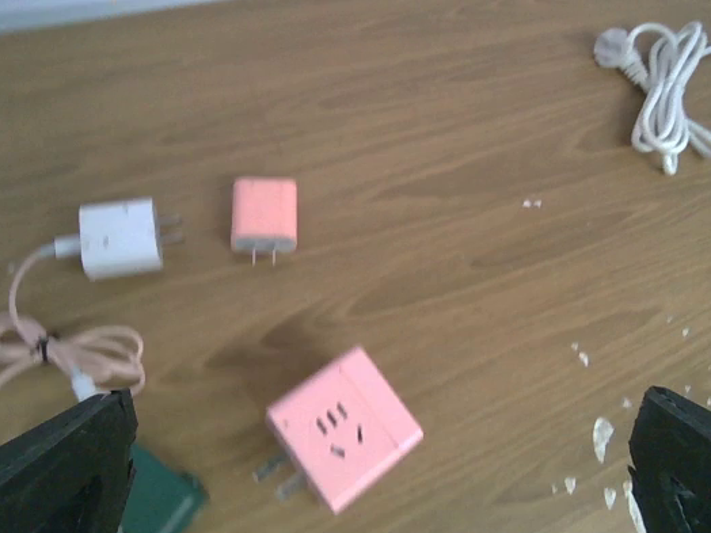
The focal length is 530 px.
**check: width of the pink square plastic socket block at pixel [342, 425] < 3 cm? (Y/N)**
N

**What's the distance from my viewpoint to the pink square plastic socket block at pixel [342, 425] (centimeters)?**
26.5 cm

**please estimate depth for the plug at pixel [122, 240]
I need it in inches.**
12.4 in

